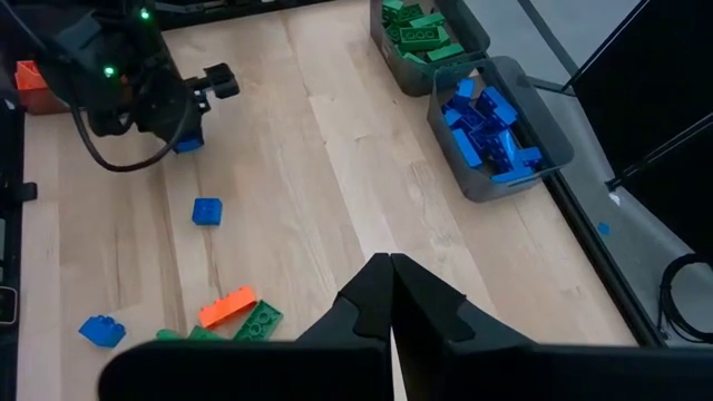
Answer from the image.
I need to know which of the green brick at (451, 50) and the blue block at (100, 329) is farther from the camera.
The green brick is further away.

